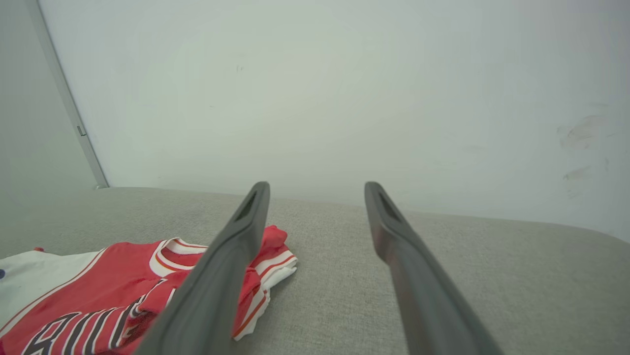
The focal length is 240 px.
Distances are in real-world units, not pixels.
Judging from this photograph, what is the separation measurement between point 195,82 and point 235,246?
678 millimetres

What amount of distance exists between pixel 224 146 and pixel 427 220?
54.9 cm

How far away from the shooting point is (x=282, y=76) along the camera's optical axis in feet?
1.850

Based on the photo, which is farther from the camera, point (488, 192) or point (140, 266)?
point (488, 192)

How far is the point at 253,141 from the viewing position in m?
0.647

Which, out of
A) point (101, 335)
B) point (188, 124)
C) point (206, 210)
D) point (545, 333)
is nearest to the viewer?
point (101, 335)

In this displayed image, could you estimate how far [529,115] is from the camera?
0.464 meters

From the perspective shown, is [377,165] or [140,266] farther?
[377,165]

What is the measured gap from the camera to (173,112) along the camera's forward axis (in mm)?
683

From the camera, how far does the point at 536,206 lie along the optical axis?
522mm

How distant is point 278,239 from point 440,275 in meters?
0.242

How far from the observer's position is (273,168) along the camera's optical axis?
2.172ft

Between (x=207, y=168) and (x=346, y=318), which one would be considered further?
(x=207, y=168)

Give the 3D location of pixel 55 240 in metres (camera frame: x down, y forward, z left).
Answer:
(0.105, 0.360, 0.413)

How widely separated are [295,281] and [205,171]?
22.48 inches

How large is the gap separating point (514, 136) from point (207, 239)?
2.012 feet

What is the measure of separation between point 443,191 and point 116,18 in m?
0.965

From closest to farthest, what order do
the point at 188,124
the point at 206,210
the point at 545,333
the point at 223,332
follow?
the point at 223,332, the point at 545,333, the point at 206,210, the point at 188,124

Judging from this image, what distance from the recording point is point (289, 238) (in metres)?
0.341

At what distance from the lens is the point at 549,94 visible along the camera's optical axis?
442 millimetres

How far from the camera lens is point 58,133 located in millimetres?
737

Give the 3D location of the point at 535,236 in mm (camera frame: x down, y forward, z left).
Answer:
(90, 336, -323)

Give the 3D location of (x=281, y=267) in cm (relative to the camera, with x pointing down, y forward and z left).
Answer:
(10.3, 26.6, 3.6)
